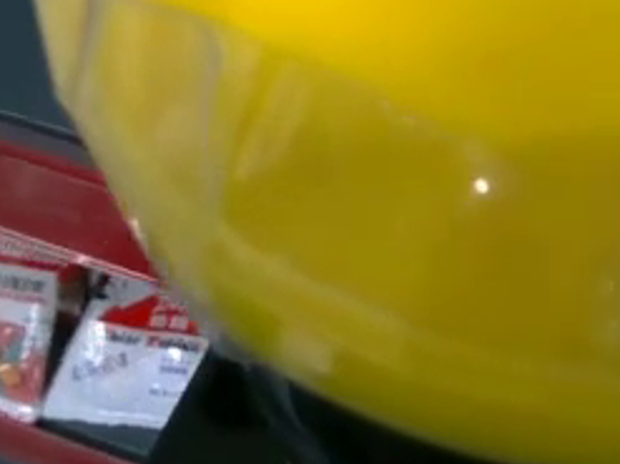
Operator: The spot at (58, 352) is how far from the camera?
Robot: 71.7 centimeters.
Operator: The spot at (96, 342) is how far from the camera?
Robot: 69.8 centimeters.
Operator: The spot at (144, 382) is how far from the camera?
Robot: 68.2 centimeters.
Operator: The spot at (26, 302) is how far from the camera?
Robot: 71.8 centimeters.
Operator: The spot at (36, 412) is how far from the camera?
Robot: 70.2 centimeters.
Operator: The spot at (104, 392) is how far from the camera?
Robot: 68.8 centimeters.
